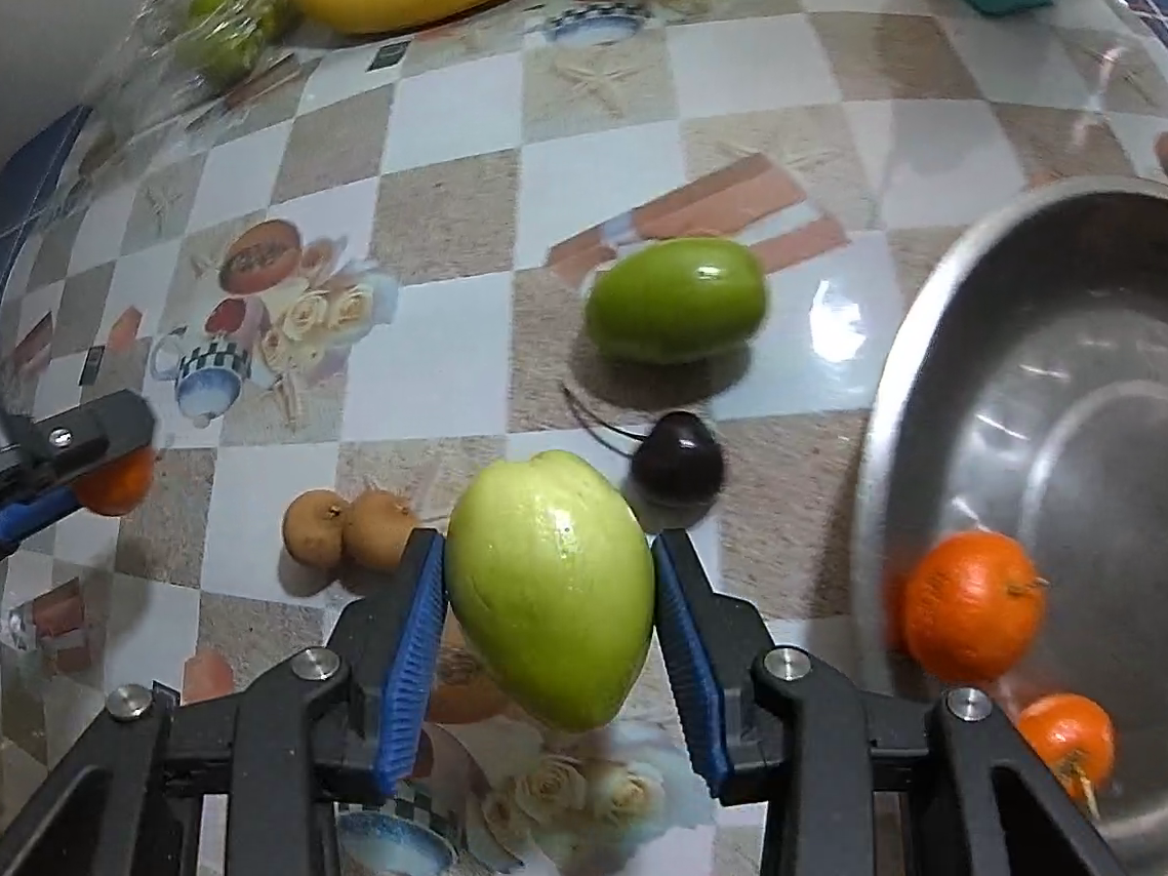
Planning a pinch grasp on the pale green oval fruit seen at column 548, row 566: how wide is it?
That'd be about 1.4in.
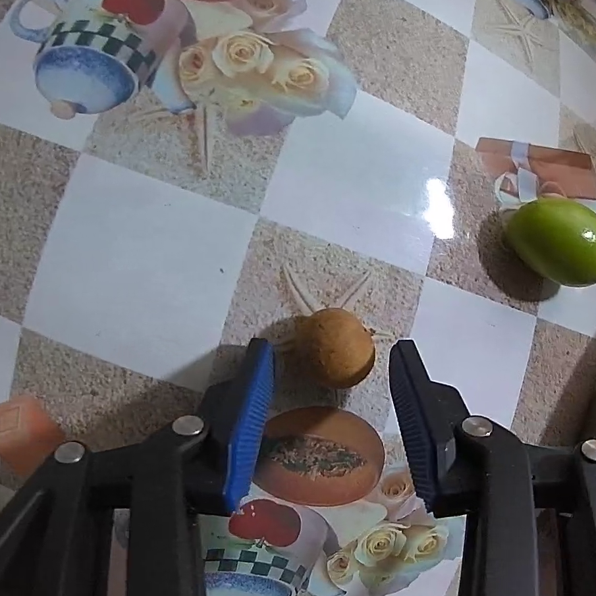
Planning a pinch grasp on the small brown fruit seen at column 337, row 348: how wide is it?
That'd be about 0.8in.
